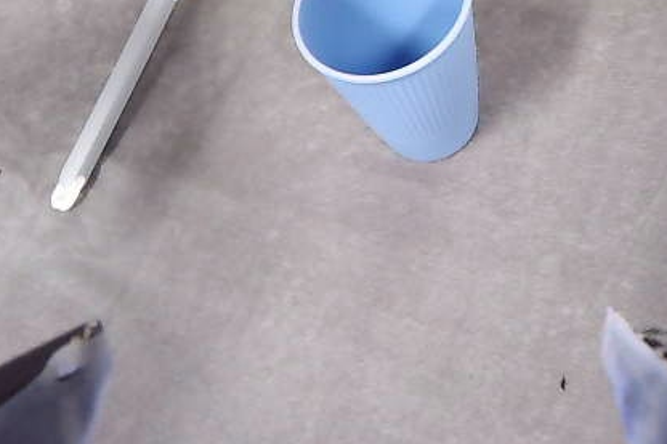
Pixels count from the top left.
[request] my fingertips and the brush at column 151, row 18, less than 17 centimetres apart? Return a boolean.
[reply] false
